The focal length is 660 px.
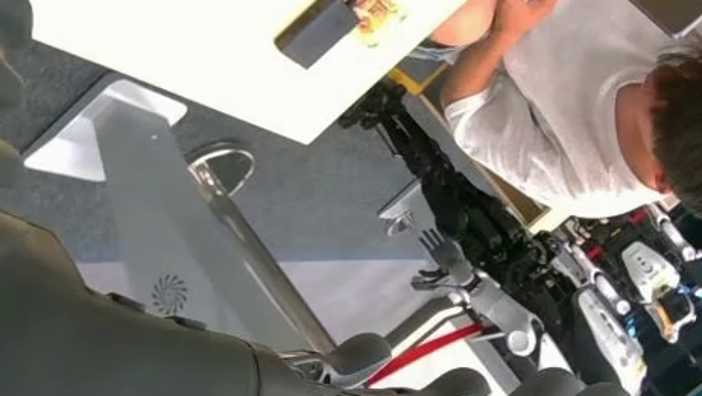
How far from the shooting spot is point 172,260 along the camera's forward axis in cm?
154.9

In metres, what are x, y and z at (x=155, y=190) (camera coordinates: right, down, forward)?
(-0.437, -0.016, 1.598)

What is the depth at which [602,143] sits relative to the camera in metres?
0.89

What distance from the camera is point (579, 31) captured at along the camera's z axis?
35.93 inches

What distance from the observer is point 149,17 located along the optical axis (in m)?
0.48

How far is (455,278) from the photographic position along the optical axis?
207.3 centimetres

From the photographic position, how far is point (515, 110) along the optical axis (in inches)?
39.45

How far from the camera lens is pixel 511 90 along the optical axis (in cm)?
101.7

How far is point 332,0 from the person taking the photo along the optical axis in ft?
1.83

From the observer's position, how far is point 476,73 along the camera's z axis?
3.216 ft
